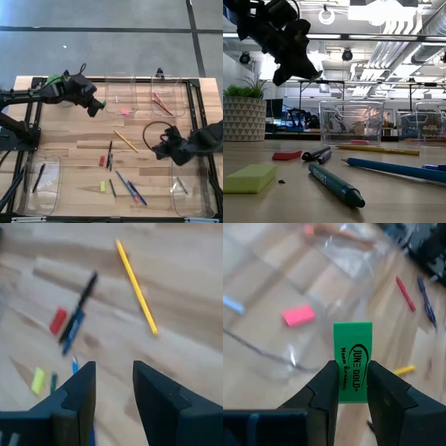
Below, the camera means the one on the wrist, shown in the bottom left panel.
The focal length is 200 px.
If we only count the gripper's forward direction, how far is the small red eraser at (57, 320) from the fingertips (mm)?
Close to 278 mm.
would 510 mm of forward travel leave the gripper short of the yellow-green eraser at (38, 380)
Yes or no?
No
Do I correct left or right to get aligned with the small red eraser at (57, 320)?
Left for the small red eraser at (57, 320).
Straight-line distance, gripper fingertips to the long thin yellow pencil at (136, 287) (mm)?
Looks like 213 mm.
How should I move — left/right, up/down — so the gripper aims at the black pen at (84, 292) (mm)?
Move the gripper 33 mm to the left and 2 mm up.
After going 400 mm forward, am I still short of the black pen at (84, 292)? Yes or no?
No
